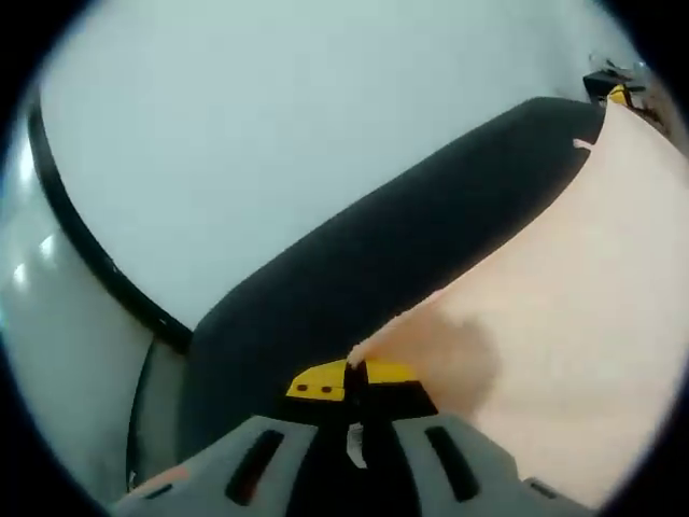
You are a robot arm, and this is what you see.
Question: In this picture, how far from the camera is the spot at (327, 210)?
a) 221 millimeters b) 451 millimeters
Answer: b

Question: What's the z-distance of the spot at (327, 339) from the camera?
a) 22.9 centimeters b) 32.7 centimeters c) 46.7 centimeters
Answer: a

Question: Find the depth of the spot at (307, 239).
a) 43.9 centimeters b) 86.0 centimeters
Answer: a

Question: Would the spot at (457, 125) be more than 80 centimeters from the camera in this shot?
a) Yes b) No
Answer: b

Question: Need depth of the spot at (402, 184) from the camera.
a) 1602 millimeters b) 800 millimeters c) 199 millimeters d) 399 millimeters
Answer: d

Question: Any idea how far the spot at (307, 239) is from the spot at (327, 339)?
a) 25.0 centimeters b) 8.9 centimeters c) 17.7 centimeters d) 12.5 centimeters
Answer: a

